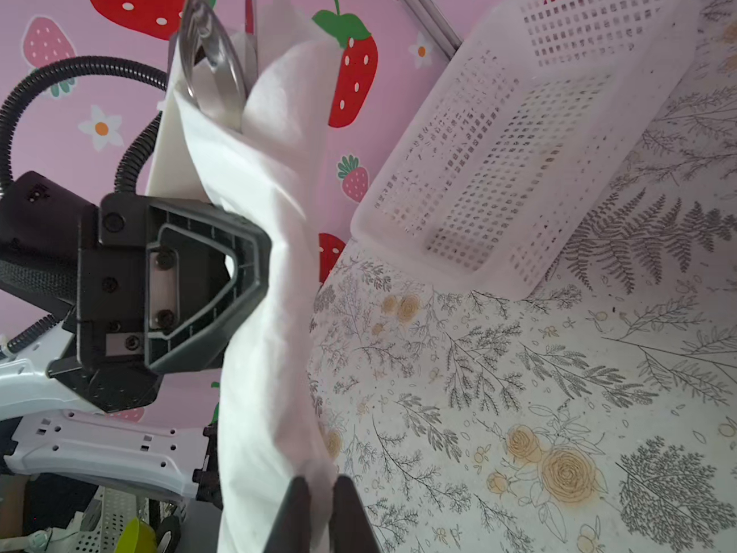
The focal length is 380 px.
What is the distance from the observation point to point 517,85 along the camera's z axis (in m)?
0.563

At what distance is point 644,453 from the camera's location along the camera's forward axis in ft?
0.949

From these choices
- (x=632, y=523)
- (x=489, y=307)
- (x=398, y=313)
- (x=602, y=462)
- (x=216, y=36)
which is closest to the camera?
(x=216, y=36)

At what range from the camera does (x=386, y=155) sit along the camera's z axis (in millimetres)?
814

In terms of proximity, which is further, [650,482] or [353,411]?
[353,411]

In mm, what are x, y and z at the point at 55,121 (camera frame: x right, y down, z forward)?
(-468, -218, 518)

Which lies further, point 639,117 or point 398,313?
point 398,313

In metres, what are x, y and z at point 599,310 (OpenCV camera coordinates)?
(0.197, 0.028, 0.358)

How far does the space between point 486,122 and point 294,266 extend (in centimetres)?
54.3

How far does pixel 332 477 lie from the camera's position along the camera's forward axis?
0.319 ft

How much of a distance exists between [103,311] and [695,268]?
1.308 feet

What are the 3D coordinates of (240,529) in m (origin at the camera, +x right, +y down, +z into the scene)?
(-0.035, 0.065, 0.100)

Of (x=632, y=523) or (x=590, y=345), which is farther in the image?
(x=590, y=345)

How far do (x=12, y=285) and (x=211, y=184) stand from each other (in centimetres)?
16.4

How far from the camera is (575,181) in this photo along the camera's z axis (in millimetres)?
359

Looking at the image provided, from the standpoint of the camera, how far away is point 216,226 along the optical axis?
117 millimetres

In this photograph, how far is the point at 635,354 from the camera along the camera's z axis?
0.323 meters

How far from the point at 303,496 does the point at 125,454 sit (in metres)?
0.403

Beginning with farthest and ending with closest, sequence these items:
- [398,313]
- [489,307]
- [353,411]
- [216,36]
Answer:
[398,313]
[353,411]
[489,307]
[216,36]

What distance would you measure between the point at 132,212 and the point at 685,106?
476 millimetres

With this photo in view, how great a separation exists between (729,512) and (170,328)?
1.073ft

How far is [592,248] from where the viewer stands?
390mm

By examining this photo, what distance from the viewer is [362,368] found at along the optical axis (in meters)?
0.535
